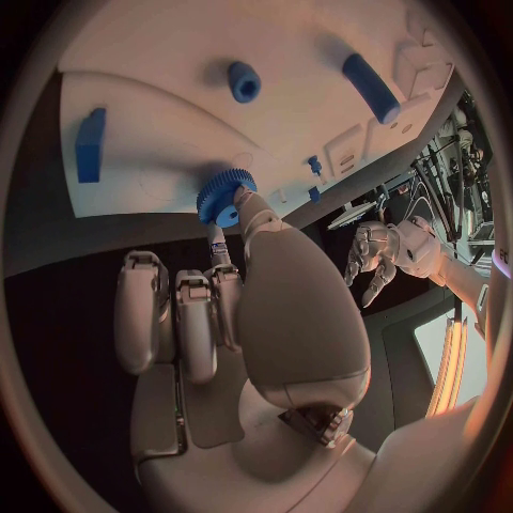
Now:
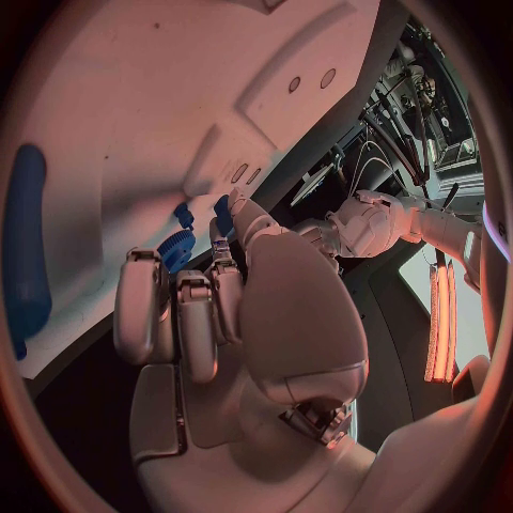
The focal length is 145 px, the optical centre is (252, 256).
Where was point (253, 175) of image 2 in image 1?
[346, 169]
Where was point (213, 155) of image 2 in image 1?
[350, 137]
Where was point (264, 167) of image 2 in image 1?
[352, 167]
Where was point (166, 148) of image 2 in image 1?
[345, 115]
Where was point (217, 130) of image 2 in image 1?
[359, 125]
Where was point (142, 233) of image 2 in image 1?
[293, 153]
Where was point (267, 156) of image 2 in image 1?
[358, 160]
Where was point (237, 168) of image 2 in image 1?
[348, 155]
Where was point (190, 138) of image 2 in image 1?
[351, 120]
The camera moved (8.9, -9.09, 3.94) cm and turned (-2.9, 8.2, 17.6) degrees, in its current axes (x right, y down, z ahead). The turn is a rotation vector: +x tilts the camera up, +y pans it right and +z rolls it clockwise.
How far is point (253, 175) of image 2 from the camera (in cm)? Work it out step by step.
In image 1: (346, 169)
Lens distortion: too large to triangulate
Depth by eye ≈ 18.4 cm
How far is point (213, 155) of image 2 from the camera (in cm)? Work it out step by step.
In image 1: (350, 137)
Lens distortion: too large to triangulate
Depth by eye ≈ 9.7 cm
